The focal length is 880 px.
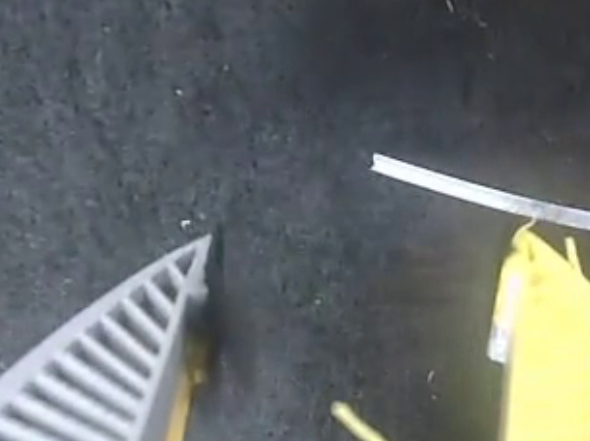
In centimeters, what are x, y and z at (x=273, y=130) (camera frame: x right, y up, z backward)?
(-0.4, 1.6, -15.5)

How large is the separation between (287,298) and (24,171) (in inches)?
2.09

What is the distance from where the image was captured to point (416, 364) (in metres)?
0.170

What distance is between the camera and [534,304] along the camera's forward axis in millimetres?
120

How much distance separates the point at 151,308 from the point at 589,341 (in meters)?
0.056

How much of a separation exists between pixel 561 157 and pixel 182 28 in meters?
0.070

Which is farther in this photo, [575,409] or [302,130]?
[302,130]

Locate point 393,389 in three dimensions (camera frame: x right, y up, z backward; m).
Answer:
(0.019, -0.032, -0.173)

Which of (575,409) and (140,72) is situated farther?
(140,72)

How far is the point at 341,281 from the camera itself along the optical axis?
0.165 m

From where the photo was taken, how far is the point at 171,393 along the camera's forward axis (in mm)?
110

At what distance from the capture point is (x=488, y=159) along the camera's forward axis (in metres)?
0.155

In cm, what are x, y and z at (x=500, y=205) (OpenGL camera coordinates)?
(3.7, 0.3, -15.7)

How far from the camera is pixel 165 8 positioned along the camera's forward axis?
0.147 metres

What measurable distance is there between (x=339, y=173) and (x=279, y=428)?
0.054 metres

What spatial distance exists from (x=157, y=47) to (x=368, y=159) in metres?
0.042

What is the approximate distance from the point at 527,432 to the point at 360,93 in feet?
0.235

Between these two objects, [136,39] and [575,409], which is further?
[136,39]

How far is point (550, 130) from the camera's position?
0.499 feet

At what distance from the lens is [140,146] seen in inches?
6.17

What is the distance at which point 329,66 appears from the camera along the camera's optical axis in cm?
15.0
